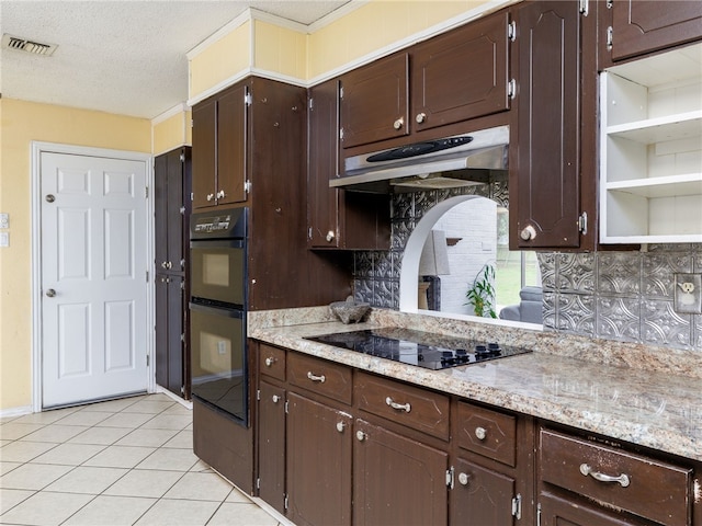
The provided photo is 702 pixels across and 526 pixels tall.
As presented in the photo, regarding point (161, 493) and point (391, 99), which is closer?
point (391, 99)

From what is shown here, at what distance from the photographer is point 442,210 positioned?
264cm

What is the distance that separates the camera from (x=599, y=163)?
5.25 ft

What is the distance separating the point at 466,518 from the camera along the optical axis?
63.0 inches

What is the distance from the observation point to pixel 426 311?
269 centimetres

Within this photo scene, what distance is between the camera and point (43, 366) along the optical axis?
4250 mm

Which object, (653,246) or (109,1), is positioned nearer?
(653,246)

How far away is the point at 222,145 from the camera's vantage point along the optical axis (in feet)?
9.50

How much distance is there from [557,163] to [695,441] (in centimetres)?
92

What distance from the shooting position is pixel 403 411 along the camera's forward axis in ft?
5.99

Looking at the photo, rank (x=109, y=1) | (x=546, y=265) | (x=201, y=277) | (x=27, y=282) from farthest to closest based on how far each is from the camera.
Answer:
(x=27, y=282), (x=201, y=277), (x=109, y=1), (x=546, y=265)

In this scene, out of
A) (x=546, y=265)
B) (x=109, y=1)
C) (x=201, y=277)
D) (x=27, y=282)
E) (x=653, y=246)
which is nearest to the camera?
(x=653, y=246)

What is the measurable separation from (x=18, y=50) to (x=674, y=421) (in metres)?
3.74

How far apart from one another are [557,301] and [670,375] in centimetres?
47

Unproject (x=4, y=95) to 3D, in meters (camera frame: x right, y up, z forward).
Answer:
(-2.70, 1.31, 4.02)

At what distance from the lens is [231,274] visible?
2752mm

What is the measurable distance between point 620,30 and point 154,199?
4.15 metres

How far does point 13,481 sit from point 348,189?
8.42 ft

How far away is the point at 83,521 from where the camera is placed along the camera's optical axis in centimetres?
254

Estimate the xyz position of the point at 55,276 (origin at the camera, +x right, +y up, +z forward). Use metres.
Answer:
(-2.46, -0.11, 4.29)

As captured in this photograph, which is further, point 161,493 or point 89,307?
point 89,307

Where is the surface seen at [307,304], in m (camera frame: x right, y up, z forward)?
(-0.24, -0.23, 2.87)

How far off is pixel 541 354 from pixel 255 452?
5.04 feet
